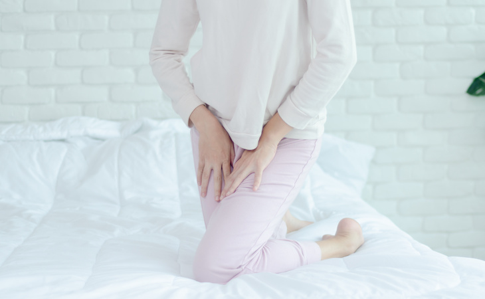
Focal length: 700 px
Input: 3 feet of clearance, enough for the pink pajama pants?
Output: Yep.
Input: How far off is the pink pajama pants from whoever took this picture? (Unit: feet) A rough figure will do.
Output: 6 feet.
Input: How far are the pink pajama pants located at (256, 218) and the white pillow located at (346, 161) from each other? (Unit: feet) A rough figure will do.
Output: 4 feet.
